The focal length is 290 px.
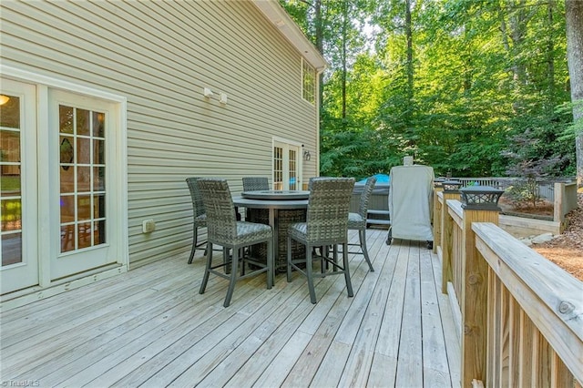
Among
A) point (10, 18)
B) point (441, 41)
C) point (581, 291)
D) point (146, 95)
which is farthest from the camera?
point (441, 41)

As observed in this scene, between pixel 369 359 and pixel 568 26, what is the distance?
32.4ft

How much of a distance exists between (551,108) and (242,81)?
33.6ft

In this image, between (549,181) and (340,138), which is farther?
(340,138)

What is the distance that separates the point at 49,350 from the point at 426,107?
13.2 m

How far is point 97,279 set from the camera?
296 centimetres

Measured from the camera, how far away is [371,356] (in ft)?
5.70

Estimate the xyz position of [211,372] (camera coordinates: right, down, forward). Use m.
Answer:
(-0.45, 1.00, 1.60)

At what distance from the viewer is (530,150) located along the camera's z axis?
891cm

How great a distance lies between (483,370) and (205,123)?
4345mm

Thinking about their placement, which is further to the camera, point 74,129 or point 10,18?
point 74,129

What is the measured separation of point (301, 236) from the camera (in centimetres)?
264

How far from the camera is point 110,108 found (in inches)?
125

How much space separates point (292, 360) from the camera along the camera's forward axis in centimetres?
171

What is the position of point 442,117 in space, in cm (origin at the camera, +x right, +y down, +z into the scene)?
(617, -315, 1172)

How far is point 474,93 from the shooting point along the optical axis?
11.3 metres

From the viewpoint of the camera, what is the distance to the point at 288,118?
289 inches

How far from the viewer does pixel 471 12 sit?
908 cm

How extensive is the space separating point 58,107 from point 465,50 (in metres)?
14.6

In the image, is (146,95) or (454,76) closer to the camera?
(146,95)

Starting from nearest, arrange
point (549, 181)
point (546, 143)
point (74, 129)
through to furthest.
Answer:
point (74, 129)
point (549, 181)
point (546, 143)

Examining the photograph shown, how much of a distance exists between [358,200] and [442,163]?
7743 millimetres

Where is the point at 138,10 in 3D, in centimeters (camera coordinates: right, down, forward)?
(-180, -216, 337)
